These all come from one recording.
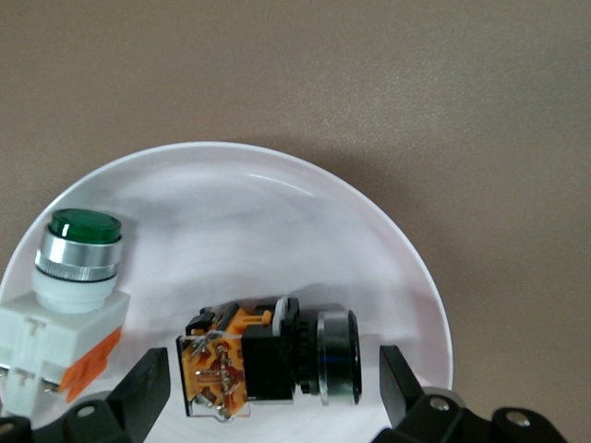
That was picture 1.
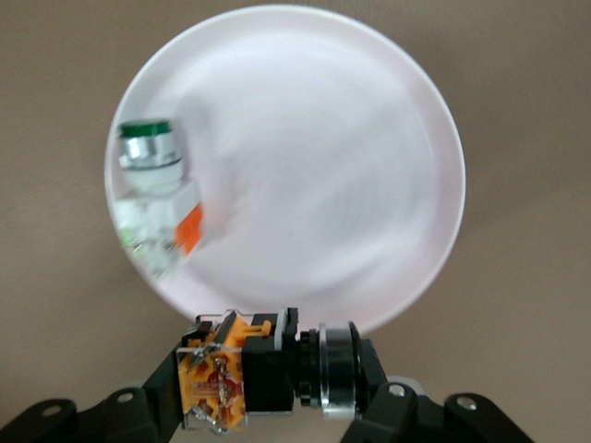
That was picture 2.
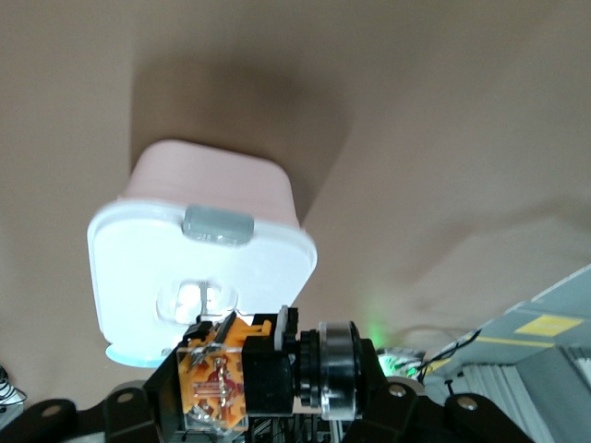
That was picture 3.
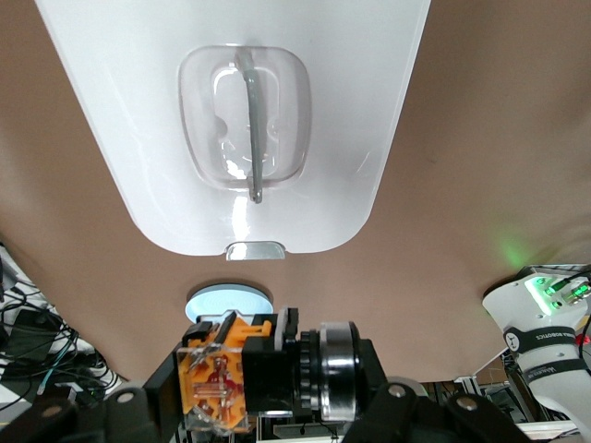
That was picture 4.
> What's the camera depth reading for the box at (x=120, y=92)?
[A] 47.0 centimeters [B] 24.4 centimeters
B
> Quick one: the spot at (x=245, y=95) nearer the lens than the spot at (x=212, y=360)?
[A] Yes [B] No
B
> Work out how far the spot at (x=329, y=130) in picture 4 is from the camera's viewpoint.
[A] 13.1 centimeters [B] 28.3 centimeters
B
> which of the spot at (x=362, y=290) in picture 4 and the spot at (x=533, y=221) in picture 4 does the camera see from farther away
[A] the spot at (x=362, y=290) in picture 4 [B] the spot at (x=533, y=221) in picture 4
A
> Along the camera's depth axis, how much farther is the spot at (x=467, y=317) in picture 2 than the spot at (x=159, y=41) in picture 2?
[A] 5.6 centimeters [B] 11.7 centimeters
A
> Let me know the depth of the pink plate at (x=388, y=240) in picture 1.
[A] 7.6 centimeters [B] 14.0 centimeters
B
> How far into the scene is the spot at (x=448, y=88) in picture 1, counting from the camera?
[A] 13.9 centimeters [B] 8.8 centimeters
A
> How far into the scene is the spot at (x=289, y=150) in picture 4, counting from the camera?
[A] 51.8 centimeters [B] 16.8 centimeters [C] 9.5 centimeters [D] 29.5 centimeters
D
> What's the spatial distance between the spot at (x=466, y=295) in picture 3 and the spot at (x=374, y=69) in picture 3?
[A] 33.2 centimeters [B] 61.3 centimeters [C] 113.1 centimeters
B
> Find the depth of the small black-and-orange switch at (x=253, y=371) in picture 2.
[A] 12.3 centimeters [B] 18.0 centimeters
A
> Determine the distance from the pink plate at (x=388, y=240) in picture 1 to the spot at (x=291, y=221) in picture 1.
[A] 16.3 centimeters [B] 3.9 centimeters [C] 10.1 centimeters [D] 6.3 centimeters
B
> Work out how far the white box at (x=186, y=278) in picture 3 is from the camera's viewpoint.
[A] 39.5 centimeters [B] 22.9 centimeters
A
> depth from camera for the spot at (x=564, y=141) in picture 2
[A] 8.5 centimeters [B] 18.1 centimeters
B
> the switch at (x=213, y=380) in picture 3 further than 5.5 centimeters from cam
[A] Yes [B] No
A
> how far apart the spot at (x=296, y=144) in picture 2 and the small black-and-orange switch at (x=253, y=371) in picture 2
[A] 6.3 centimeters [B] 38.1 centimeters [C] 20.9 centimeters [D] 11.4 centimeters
D
